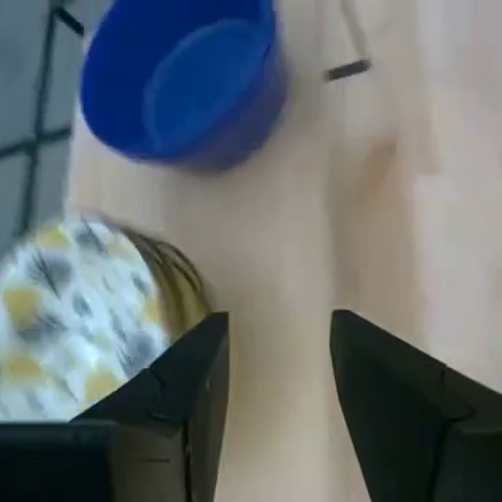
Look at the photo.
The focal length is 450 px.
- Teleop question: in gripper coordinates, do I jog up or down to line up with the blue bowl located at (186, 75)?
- up
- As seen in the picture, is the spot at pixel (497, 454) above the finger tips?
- no
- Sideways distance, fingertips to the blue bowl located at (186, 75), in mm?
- left by 45 mm
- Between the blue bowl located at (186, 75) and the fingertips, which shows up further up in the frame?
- the blue bowl located at (186, 75)
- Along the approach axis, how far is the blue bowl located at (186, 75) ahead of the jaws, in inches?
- 7.6 in
